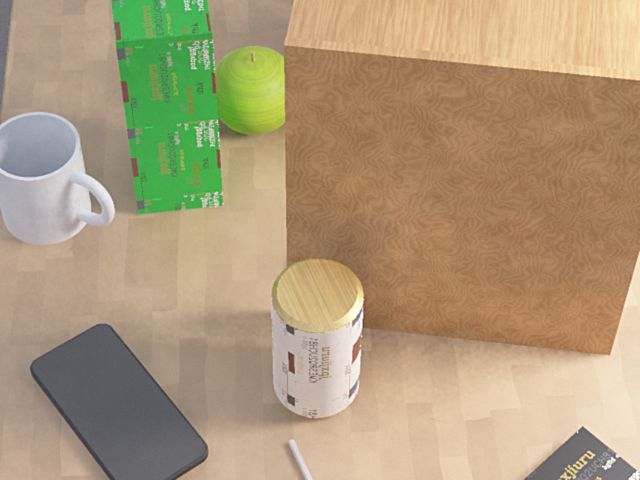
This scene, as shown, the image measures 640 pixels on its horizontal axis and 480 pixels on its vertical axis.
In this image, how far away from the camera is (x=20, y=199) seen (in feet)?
3.987

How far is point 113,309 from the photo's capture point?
121.9 centimetres

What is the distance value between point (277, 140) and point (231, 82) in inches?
2.97

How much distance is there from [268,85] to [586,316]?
337mm

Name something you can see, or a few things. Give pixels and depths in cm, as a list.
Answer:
- phone (118, 408): 115.1 cm
- can (316, 337): 106.7 cm

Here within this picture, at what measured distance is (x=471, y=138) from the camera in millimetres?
1021

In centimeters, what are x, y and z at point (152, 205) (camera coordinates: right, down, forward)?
(-14.1, -2.9, 127.2)

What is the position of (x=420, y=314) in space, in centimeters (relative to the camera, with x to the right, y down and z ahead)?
(7.9, 5.8, 118.5)

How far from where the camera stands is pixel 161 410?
115.0cm

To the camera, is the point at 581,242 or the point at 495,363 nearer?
the point at 581,242

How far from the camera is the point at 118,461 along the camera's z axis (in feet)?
3.682

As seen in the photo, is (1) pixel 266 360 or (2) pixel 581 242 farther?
(1) pixel 266 360

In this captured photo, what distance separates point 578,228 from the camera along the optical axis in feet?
3.542

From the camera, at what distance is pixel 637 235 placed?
107.7cm

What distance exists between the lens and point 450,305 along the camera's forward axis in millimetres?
1171

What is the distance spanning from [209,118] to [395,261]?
0.635ft

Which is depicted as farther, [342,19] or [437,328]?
[437,328]

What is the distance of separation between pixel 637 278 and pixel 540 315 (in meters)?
0.122
